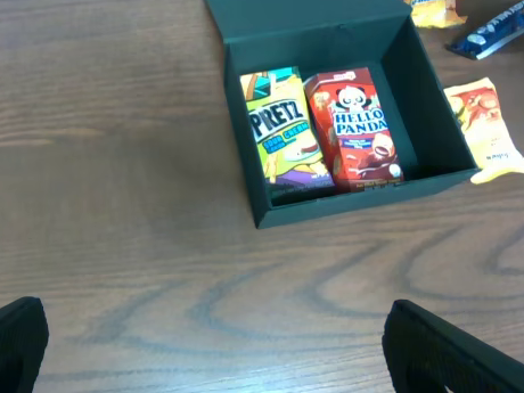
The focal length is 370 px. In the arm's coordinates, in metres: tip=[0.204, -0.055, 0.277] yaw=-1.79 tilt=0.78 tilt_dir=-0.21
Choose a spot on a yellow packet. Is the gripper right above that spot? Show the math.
Yellow packet: pixel (499, 158)
Where the gripper would land: (212, 314)
Offset right in the picture ~ 0.302 m
Offset up in the picture ~ 0.156 m
Picture right, in the arm's axes = (cos(yaw), sin(yaw)) = (cos(-1.79), sin(-1.79)) = (-0.217, -0.976)
Picture up, in the arm's axes = (-sin(yaw), cos(yaw)) = (0.976, -0.217)
Move = offset right * picture right + offset up * picture up = 0.302 * (-0.217, -0.976) + 0.156 * (0.976, -0.217) = (0.087, -0.329) m
Goal = tip + move = (0.204, -0.055) + (0.087, -0.329) = (0.291, -0.384) m
Distance to move = sqrt(0.087**2 + (-0.329)**2) = 0.340 m
Lined up (within 0.02 m)? 0.340 >= 0.02, so no
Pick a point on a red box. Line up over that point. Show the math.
Red box: pixel (358, 144)
Where the gripper would land: (212, 314)
Offset right in the picture ~ 0.144 m
Offset up in the picture ~ 0.161 m
Picture right, in the arm's axes = (cos(yaw), sin(yaw)) = (cos(-1.79), sin(-1.79)) = (-0.217, -0.976)
Picture up, in the arm's axes = (-sin(yaw), cos(yaw)) = (0.976, -0.217)
Move = offset right * picture right + offset up * picture up = 0.144 * (-0.217, -0.976) + 0.161 * (0.976, -0.217) = (0.126, -0.175) m
Goal = tip + move = (0.204, -0.055) + (0.126, -0.175) = (0.330, -0.230) m
Distance to move = sqrt(0.126**2 + (-0.175)**2) = 0.216 m
Lined up before moving (within 0.02 m)? 0.216 >= 0.02, so no
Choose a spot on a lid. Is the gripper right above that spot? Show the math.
Lid: pixel (259, 9)
Where the gripper would land: (212, 314)
Offset right in the picture ~ 0.050 m
Offset up in the picture ~ 0.320 m
Picture right, in the arm's axes = (cos(yaw), sin(yaw)) = (cos(-1.79), sin(-1.79)) = (-0.217, -0.976)
Picture up, in the arm's axes = (-sin(yaw), cos(yaw)) = (0.976, -0.217)
Move = offset right * picture right + offset up * picture up = 0.050 * (-0.217, -0.976) + 0.320 * (0.976, -0.217) = (0.301, -0.118) m
Goal = tip + move = (0.204, -0.055) + (0.301, -0.118) = (0.505, -0.173) m
Distance to move = sqrt(0.301**2 + (-0.118)**2) = 0.323 m
Lined up (within 0.02 m)? 0.323 >= 0.02, so no
